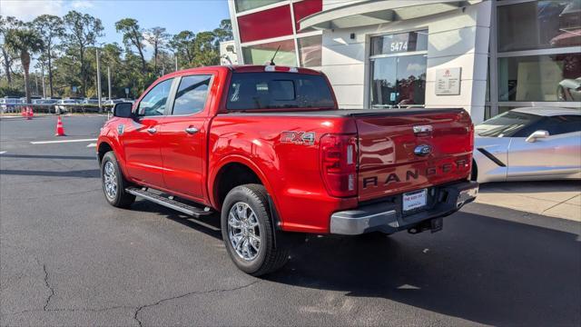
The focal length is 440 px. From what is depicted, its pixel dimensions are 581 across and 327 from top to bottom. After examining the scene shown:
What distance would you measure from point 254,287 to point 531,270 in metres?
2.63

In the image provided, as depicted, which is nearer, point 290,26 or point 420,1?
point 420,1

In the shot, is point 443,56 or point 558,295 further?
point 443,56

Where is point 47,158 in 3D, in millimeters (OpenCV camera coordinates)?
(-5997, -123, 10977)

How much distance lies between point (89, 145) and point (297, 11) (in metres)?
8.50

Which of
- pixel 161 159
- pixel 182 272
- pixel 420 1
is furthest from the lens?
pixel 420 1

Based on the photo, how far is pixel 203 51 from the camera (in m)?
73.4

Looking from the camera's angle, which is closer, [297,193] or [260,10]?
[297,193]

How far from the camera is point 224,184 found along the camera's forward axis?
444 cm

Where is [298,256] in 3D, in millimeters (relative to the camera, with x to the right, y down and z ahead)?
(79, 958, 4578)

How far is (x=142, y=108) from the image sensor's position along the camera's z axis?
583 cm

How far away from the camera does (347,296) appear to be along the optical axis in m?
3.66

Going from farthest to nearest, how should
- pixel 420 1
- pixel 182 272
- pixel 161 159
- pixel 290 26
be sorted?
pixel 290 26
pixel 420 1
pixel 161 159
pixel 182 272

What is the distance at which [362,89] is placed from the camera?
46.5ft

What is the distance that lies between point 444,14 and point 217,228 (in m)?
9.34

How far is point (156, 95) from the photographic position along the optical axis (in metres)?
5.63

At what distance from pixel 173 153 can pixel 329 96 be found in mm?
2017

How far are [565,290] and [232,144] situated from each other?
3140mm

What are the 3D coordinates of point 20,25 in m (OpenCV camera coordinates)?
(-38.75, -19.74, 63.78)

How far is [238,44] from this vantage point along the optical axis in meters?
19.2

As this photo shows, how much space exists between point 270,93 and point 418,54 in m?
9.02

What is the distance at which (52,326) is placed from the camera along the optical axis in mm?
3133

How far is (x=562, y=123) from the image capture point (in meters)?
7.64
